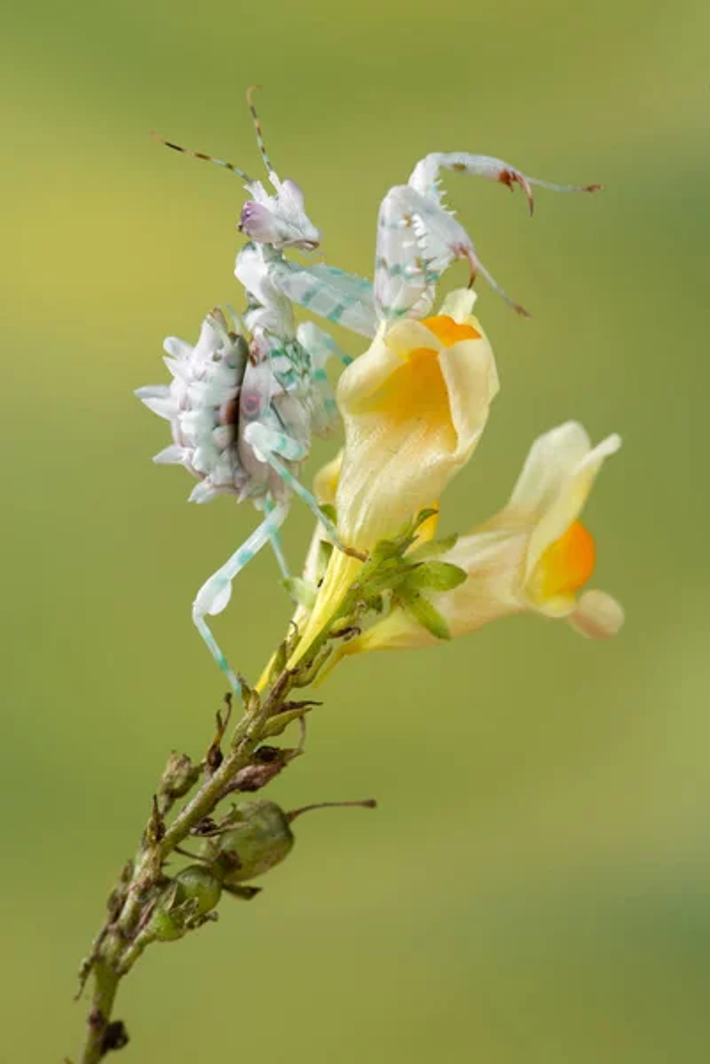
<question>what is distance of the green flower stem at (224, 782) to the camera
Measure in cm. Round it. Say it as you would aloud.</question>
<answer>Twelve centimetres</answer>
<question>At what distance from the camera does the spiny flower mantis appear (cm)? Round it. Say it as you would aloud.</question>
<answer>Fourteen centimetres</answer>
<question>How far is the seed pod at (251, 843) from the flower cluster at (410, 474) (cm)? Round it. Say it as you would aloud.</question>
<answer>Three centimetres</answer>
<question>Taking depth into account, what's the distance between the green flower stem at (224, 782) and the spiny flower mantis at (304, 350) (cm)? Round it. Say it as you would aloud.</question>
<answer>Three centimetres</answer>
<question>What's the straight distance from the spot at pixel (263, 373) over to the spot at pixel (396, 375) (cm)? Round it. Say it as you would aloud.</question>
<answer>One centimetre</answer>
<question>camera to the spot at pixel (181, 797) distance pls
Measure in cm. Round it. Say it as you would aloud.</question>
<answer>Thirteen centimetres</answer>
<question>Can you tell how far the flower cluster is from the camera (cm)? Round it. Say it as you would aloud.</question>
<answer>Thirteen centimetres</answer>
